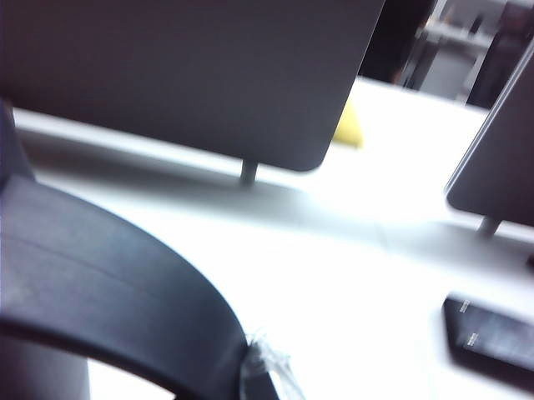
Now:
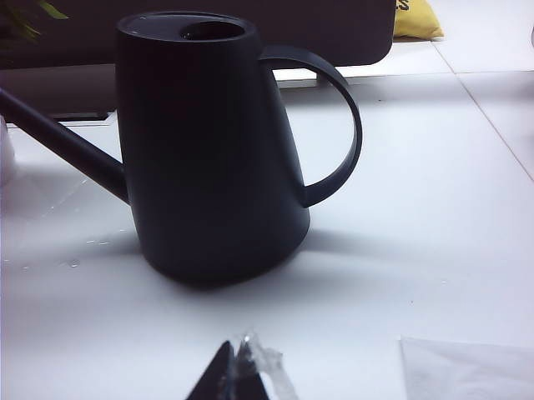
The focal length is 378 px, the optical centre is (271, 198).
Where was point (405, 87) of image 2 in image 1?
[325, 211]
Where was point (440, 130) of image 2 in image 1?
[351, 288]
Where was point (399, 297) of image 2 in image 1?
out of view
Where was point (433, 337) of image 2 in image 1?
out of view
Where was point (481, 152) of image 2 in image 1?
[384, 332]
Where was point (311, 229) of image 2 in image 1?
out of view
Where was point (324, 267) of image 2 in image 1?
out of view
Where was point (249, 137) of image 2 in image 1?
out of view
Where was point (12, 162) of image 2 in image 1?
out of view
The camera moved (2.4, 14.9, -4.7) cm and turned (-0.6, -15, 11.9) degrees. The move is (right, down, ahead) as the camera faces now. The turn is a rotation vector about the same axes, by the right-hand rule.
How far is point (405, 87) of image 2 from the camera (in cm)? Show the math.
In image 1: (325, 211)
Lens distortion: small
With the camera's turn undone = (325, 211) rotated by (0.6, 15, -11.9) degrees = (433, 185)
Shift in y = 185 − 87 = 98 px
Pixels from centre = 185 − 198 = -13 px
Depth = (focal length × move down − pixels from centre × move ahead) / shift = (378 × 14.9 − (-13) × (-4.7)) / 98 = (5632.2 − 61.1) / 98 = 5571.1 / 98 = 56.8 cm
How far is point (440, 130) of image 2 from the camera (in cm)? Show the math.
In image 1: (351, 288)
Lens distortion: small
With the camera's turn undone = (351, 288) rotated by (0.6, 15, -11.9) degrees = (481, 262)
Shift in y = 262 − 130 = 132 px
Pixels from centre = 262 − 198 = 64 px
Depth = (focal length × move down − pixels from centre × move ahead) / shift = (378 × 14.9 − 64 × (-4.7)) / 132 = (5632.2 − (-300.8)) / 132 = 5933 / 132 = 44.9 cm
